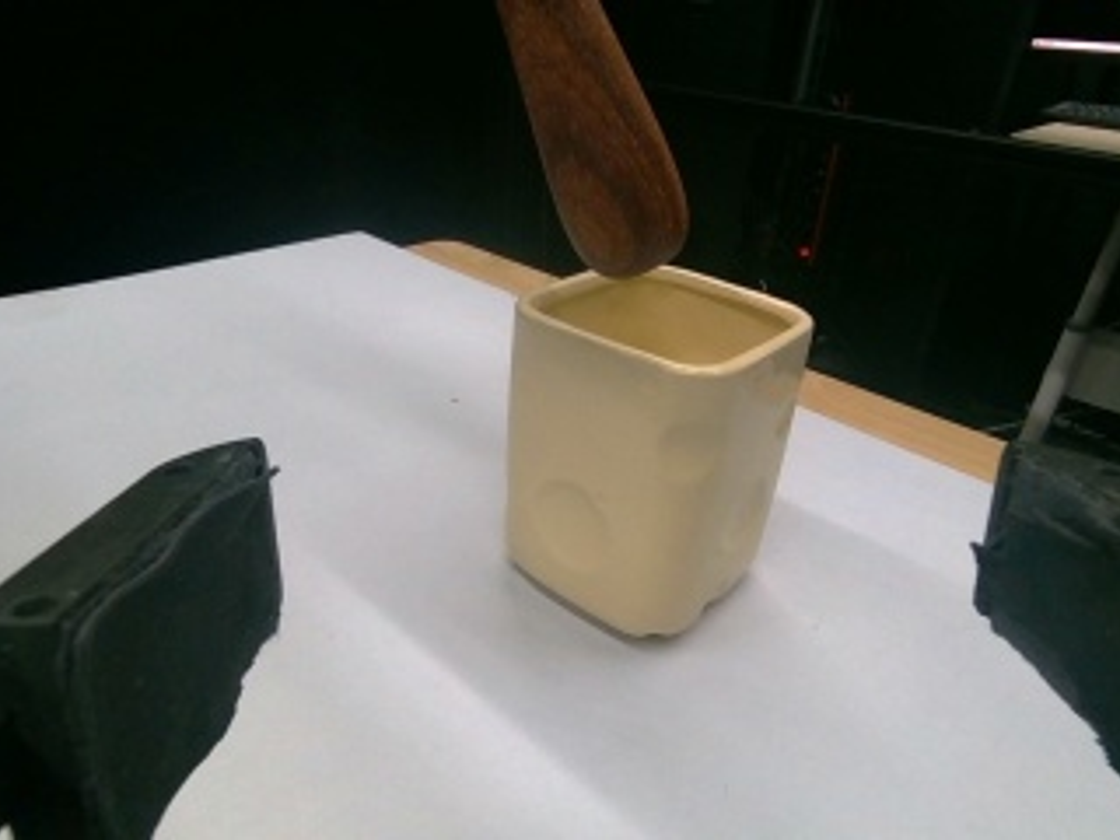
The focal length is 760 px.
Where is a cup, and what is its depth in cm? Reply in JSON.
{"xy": [600, 442], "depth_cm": 23.5}
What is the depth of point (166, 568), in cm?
6.7
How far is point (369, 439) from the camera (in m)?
0.379
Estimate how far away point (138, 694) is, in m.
0.064
